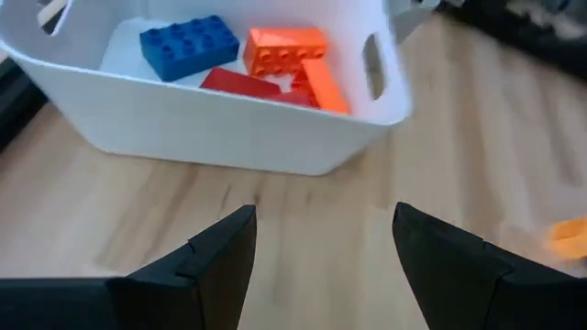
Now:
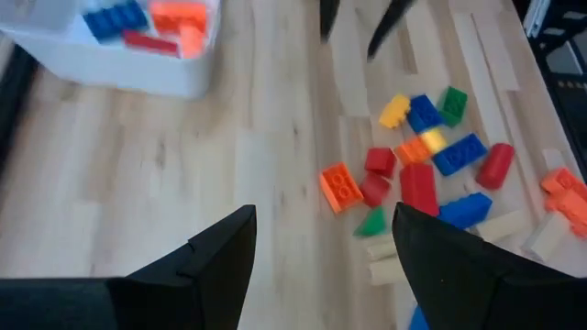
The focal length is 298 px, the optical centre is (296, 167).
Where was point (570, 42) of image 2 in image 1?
out of view
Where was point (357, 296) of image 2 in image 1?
out of view
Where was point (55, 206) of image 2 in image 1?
[47, 263]
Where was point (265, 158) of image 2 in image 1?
hidden
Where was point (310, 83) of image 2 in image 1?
[461, 165]
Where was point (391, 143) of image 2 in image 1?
hidden
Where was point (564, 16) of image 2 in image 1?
out of view
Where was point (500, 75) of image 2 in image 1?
out of view
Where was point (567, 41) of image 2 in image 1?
out of view
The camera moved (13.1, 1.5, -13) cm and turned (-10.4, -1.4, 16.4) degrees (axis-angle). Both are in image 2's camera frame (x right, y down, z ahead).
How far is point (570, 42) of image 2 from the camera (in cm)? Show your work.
Match in image 1: out of view, so can't triangulate
Estimated depth ≈ 59.2 cm
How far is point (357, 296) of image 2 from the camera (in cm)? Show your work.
Match in image 1: out of view, so can't triangulate
Estimated depth ≈ 31.3 cm
